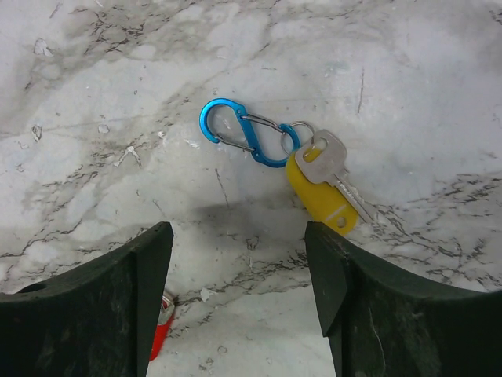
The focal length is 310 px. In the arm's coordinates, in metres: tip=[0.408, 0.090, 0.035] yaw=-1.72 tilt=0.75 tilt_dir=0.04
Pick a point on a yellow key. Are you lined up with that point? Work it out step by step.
Yellow key: at (325, 206)
Where the gripper would land if it went straight down: (244, 218)
Gap right in the image ≈ 0.042 m
Gap up in the image ≈ 0.009 m
Image right, in the arm's axes = (cos(yaw), sin(yaw)) = (cos(-1.72), sin(-1.72)) = (-0.149, -0.989)
Image up, in the arm's axes = (-sin(yaw), cos(yaw)) = (0.989, -0.149)
Move = gap right × image right + gap up × image up = 0.042 × (-0.149, -0.989) + 0.009 × (0.989, -0.149) = (0.003, -0.043) m
Goal = tip + move = (0.408, 0.090) + (0.003, -0.043) = (0.411, 0.047) m
Distance to move = √(0.003² + (-0.043)²) = 0.043 m
Lined up (within 0.02 m)? 0.043 ≥ 0.02, so no
